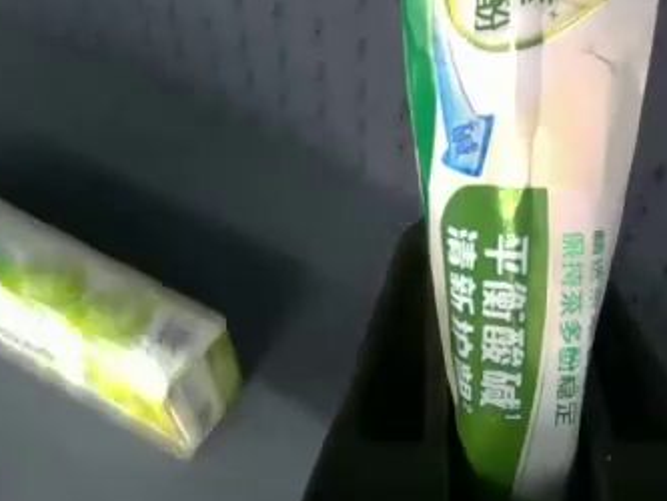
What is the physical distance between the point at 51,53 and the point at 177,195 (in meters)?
0.158

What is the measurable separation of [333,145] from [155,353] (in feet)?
0.541

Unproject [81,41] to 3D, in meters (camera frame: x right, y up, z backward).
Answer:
(-0.160, 0.136, -0.461)

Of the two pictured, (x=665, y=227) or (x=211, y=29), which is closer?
(x=665, y=227)

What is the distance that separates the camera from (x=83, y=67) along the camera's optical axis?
455 millimetres

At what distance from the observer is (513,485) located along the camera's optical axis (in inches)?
2.96

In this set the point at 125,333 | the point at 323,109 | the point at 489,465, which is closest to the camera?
the point at 489,465

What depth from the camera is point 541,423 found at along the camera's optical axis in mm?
71

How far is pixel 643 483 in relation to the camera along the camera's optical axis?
6.8 cm

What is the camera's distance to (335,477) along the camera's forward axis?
75mm

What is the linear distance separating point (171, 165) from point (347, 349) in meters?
0.161

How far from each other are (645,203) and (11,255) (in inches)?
10.78

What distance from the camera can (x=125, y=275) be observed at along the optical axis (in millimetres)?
291

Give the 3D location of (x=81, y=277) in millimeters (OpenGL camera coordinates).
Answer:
(-101, -11, -289)

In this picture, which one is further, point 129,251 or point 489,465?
point 129,251

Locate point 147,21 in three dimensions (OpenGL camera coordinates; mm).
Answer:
(-106, 135, -410)

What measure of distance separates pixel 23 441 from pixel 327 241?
16.5 centimetres

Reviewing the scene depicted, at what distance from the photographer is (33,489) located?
0.964ft

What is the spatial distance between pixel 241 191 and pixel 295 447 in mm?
157

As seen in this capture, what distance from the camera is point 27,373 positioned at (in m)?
0.326

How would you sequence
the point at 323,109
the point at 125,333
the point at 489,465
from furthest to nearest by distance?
the point at 323,109 > the point at 125,333 > the point at 489,465

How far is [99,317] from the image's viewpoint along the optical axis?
0.277 metres

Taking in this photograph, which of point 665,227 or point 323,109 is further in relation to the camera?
point 323,109
